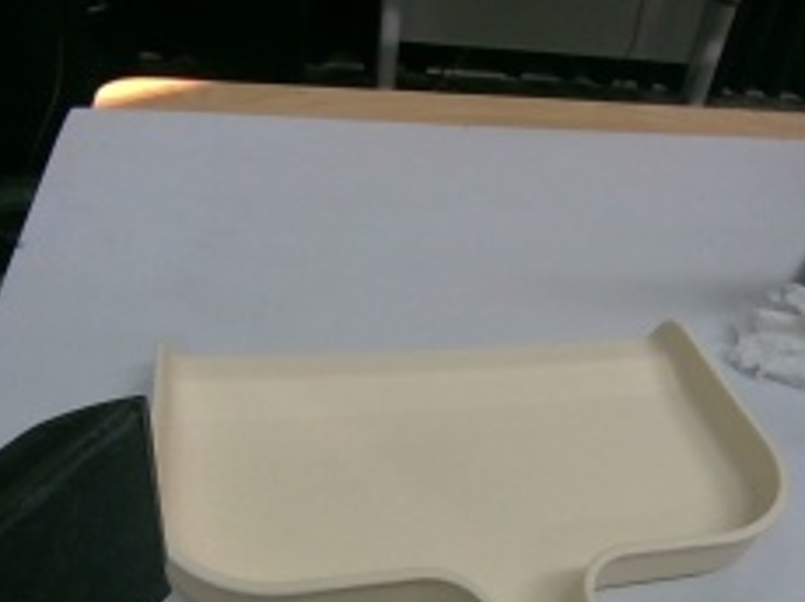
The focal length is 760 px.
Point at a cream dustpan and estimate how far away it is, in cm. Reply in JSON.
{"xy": [474, 484], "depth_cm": 21.9}
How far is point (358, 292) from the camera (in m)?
0.284
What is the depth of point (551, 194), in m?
0.365
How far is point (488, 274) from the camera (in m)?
0.305
